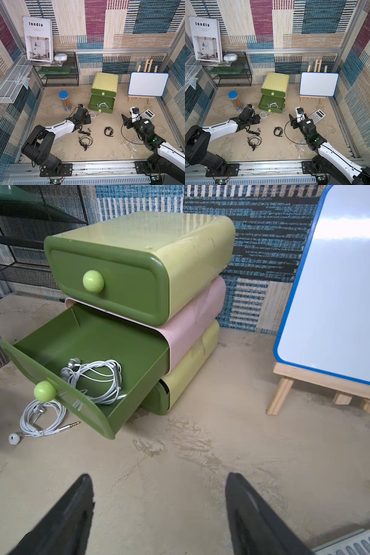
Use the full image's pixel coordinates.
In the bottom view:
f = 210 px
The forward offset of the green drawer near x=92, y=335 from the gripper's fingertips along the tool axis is 11.4 inches.
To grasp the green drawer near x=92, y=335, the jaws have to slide left.
